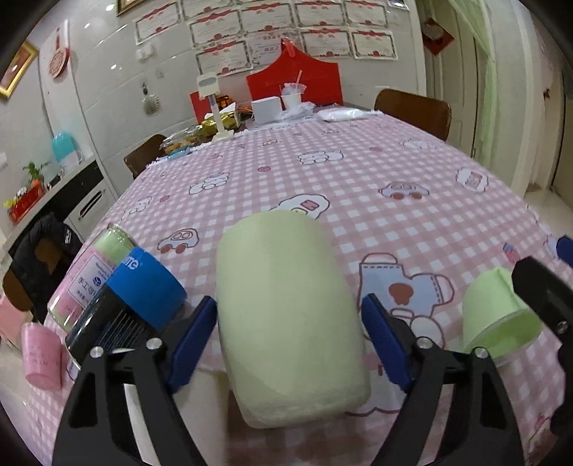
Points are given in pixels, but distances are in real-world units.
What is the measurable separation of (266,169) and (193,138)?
0.53 m

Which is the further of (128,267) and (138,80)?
(138,80)

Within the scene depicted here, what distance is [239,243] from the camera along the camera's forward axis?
0.12 metres

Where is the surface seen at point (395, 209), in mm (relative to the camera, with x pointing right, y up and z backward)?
(123, 35, -233)

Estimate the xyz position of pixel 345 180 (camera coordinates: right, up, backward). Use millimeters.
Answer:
(80, 85, -299)

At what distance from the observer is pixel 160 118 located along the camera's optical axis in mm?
948

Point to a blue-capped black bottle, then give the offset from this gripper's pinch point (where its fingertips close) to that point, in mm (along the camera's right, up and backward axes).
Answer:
(125, 305), offset (-114, -11, 11)

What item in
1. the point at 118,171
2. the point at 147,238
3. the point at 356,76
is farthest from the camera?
the point at 118,171

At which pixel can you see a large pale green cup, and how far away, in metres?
(287, 308), 0.089 metres

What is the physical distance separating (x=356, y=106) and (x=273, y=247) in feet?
2.99

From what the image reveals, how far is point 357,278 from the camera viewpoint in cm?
17.6

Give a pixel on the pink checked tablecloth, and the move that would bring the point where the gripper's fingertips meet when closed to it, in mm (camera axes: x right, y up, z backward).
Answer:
(376, 186), offset (119, 107, -145)

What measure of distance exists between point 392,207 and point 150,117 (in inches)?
51.67

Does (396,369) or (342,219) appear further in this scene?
(342,219)

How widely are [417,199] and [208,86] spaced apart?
65.1cm

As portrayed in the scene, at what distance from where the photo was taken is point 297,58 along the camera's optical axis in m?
0.71

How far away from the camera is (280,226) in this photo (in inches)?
4.69

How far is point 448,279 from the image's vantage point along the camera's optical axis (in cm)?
15.3

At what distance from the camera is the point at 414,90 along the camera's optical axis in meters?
0.98

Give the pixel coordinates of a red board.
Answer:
(293,82)

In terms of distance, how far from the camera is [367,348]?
0.429ft

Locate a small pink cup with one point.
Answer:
[41, 354]
